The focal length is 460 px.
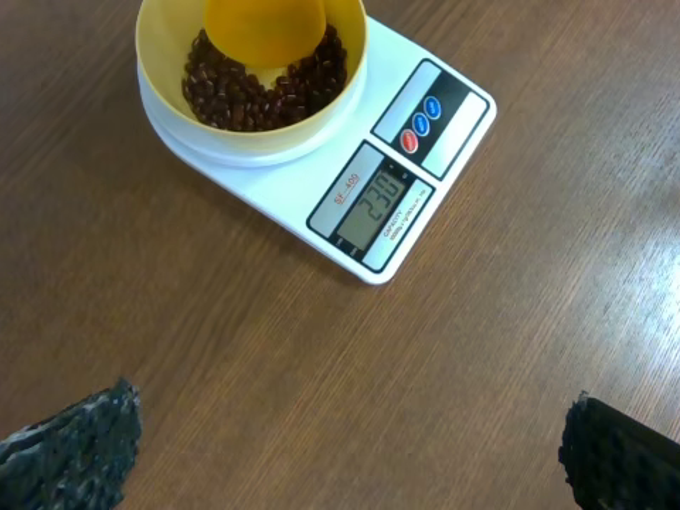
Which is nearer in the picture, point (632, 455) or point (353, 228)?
point (632, 455)

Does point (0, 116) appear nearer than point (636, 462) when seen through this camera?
No

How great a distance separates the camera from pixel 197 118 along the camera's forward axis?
0.915ft

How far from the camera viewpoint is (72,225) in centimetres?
30.7

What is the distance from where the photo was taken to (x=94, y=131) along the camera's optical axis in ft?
1.055

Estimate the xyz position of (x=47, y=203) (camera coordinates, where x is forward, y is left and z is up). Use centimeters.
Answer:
(31.0, 19.3, 3.4)

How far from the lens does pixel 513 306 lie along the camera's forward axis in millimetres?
291

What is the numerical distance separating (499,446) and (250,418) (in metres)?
0.151

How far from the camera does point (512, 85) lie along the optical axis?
326 mm

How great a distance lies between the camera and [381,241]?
0.284m

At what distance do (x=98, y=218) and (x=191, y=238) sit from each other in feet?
0.209

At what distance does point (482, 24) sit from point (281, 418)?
0.310 meters

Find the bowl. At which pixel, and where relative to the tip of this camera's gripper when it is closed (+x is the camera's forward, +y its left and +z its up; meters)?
(167, 85), offset (0.166, 0.099, 0.129)

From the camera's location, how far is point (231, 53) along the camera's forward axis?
10.58 inches

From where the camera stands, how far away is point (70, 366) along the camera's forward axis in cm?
28.7

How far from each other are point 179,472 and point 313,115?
0.221 m

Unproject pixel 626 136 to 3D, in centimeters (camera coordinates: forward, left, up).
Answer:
(31.6, -20.4, 8.4)

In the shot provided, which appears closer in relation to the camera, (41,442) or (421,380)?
(41,442)
